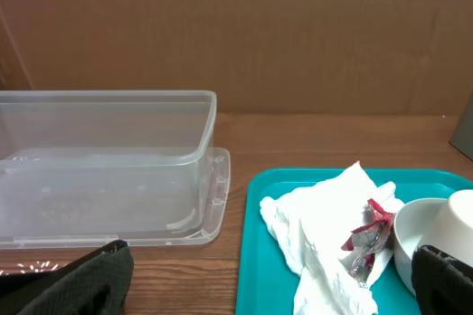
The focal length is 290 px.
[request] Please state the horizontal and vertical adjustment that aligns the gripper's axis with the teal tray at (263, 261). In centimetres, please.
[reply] Left: 1.0 cm, down: 14.9 cm.
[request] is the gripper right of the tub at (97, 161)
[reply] Yes.
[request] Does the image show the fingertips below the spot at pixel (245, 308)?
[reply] No.
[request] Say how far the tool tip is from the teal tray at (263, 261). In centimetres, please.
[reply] 20.5 cm.
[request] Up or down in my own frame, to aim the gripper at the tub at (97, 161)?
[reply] Down.
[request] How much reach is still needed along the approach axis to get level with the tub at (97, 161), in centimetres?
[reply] 15.3 cm.
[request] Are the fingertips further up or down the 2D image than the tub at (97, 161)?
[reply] Down.
